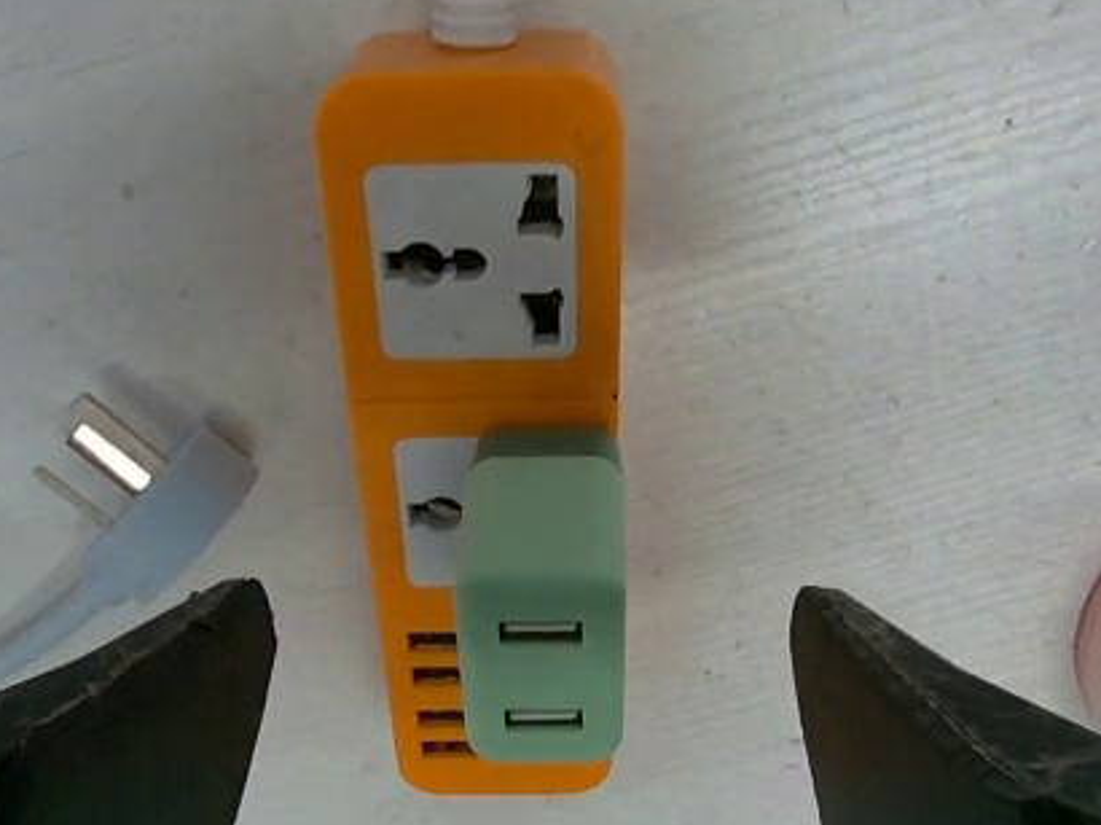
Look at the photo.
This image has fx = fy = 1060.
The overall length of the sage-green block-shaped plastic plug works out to 6 cm.
